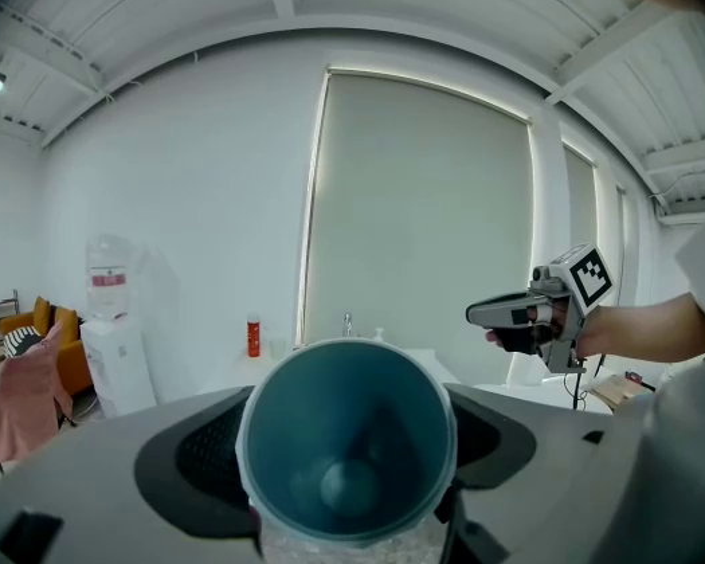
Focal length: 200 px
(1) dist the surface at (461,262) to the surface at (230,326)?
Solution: Approximately 1.362 m
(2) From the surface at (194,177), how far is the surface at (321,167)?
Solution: Approximately 0.748 m
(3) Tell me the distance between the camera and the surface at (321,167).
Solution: Approximately 1.076 m
